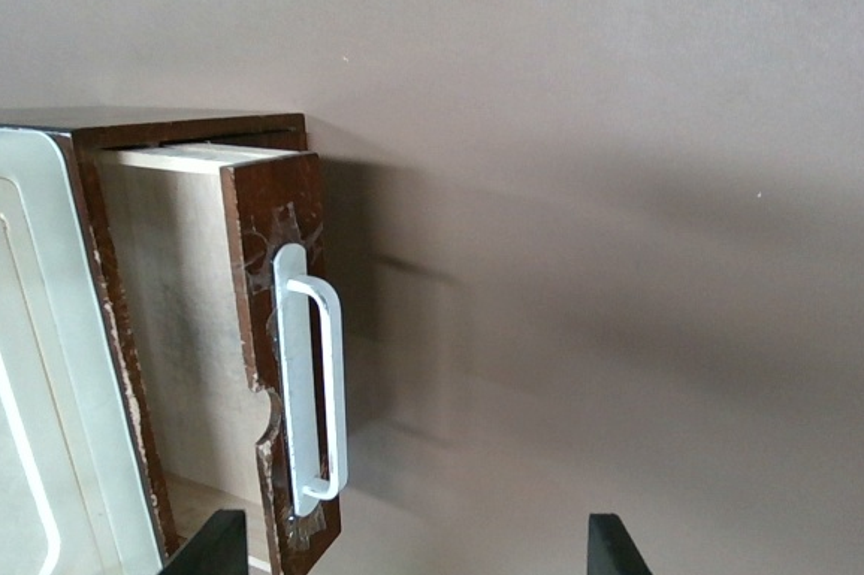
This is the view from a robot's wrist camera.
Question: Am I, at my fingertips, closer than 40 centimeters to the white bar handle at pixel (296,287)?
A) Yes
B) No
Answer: A)

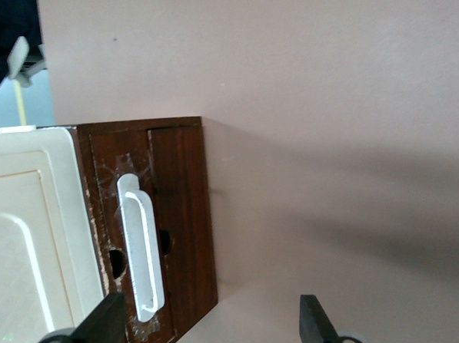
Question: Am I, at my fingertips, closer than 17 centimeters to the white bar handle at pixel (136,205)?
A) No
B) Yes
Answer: A)

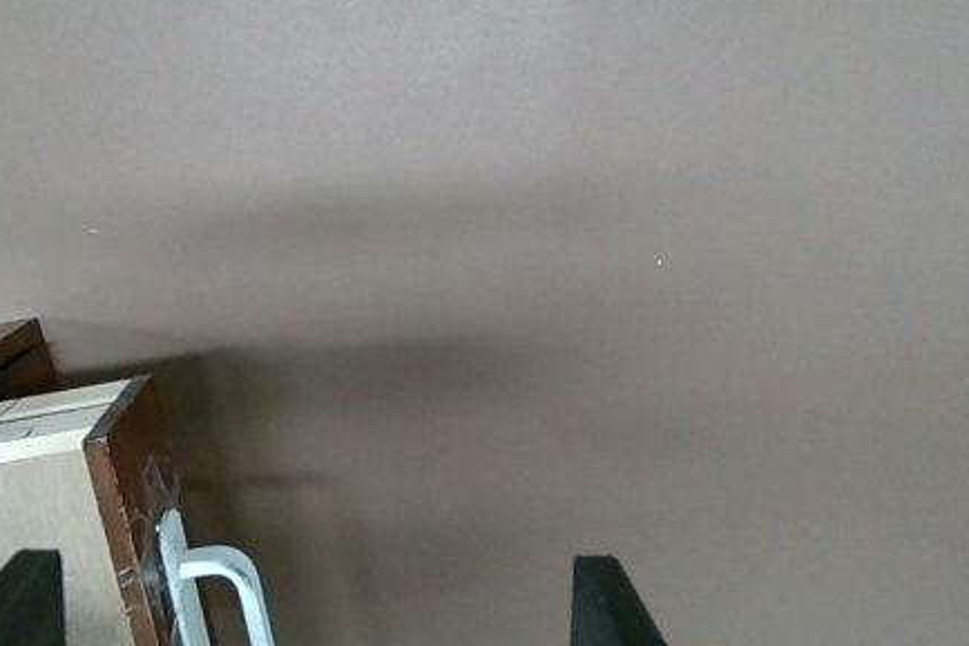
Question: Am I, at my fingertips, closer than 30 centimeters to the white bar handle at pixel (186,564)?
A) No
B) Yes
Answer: B)

